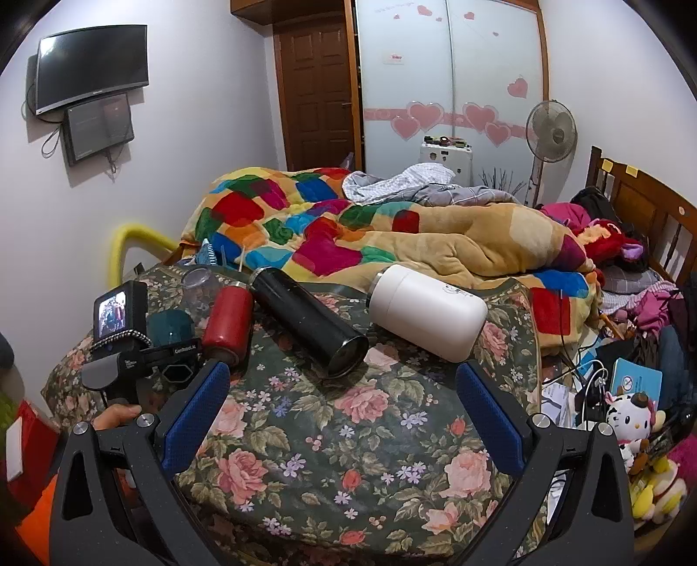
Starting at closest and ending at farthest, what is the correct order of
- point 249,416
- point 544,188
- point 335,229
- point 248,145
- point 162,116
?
point 249,416 → point 335,229 → point 162,116 → point 544,188 → point 248,145

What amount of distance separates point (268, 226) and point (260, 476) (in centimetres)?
73.5

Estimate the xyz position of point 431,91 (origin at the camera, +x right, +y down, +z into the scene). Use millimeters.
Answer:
(681, -1472, 1536)

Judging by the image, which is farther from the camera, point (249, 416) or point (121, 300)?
point (249, 416)

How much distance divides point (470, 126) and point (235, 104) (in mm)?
1944

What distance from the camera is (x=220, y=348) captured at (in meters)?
0.30

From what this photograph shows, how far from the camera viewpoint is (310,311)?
1.040ft

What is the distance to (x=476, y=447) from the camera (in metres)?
0.22

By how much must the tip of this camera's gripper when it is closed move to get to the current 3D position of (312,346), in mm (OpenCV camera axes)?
(-32, 28, 164)

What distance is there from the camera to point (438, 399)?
0.897 feet

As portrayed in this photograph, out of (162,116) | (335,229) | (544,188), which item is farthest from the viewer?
(544,188)

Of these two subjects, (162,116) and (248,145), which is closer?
(162,116)

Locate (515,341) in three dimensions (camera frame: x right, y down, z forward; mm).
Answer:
(288, 88, 367)

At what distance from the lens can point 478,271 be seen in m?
0.58

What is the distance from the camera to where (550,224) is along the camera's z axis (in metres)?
0.52

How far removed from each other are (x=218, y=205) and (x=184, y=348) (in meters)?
0.68

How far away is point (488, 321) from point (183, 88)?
81.59 inches

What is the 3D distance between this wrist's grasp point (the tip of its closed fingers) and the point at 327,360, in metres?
0.15

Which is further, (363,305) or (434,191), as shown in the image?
(434,191)

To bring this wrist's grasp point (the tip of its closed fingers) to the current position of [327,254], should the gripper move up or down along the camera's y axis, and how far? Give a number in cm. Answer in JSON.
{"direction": "up", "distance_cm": 11.9}

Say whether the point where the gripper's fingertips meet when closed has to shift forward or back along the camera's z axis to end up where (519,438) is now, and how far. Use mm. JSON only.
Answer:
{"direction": "back", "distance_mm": 68}

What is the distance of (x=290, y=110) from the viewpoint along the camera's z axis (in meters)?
2.37

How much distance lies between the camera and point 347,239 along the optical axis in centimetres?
74.8

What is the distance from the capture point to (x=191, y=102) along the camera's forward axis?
1323mm

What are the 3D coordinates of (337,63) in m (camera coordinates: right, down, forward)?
(-0.022, -2.202, 1.961)

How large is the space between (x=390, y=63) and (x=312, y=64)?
3.325ft

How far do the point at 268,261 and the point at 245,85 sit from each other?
2.25 m
